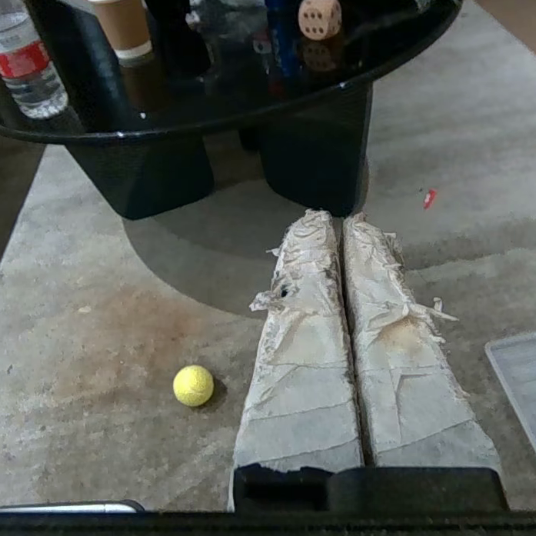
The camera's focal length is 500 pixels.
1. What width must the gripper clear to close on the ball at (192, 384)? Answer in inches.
2.7 inches
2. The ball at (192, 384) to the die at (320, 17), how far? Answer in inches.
23.5 inches
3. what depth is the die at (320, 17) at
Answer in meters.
0.721 meters
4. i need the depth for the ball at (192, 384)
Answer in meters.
0.802 meters
